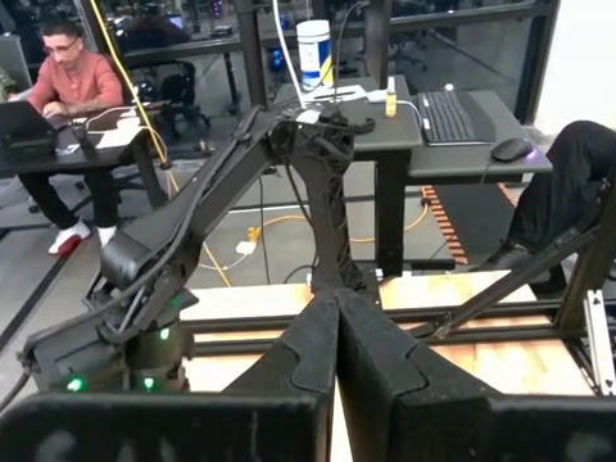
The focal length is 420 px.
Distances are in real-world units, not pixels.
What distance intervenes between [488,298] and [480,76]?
3078mm

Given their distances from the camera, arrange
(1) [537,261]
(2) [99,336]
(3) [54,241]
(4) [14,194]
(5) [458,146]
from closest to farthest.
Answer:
1. (2) [99,336]
2. (1) [537,261]
3. (5) [458,146]
4. (3) [54,241]
5. (4) [14,194]

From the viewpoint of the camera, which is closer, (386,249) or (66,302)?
(386,249)

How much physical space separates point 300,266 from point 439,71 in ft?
6.877

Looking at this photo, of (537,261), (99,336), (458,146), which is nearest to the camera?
(99,336)

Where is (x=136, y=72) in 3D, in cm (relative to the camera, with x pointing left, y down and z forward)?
(133.5, -123.4, 319.6)

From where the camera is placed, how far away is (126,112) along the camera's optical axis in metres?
2.117

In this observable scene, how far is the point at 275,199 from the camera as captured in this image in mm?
2702

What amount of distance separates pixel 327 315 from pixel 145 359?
1.198 ft

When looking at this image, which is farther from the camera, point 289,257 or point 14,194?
point 14,194

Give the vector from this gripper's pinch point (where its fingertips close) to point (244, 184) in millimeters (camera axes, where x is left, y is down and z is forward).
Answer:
(73, -68, 317)

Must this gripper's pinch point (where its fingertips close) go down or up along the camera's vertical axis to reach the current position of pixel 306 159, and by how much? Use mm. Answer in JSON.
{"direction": "up", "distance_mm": 105}

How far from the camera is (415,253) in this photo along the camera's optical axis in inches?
80.45

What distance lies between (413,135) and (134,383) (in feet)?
2.933

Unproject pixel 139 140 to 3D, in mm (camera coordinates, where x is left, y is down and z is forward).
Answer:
(774, -415, 1883)

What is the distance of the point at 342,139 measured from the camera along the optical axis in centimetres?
49.1

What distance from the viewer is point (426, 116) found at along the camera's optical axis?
1.292 meters

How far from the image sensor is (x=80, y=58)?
2130 mm

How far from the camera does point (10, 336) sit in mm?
1972

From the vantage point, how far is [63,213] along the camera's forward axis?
247.8 cm

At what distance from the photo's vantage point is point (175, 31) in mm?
3108

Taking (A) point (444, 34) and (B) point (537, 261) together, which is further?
(A) point (444, 34)

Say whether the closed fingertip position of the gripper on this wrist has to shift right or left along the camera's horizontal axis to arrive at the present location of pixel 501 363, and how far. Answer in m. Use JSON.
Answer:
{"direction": "right", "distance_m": 0.300}

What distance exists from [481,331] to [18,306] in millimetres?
2352

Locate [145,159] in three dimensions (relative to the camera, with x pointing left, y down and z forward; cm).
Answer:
(77.2, -33.8, 195.3)

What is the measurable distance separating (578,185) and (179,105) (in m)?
2.931

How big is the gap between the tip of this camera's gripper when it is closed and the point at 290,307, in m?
0.703
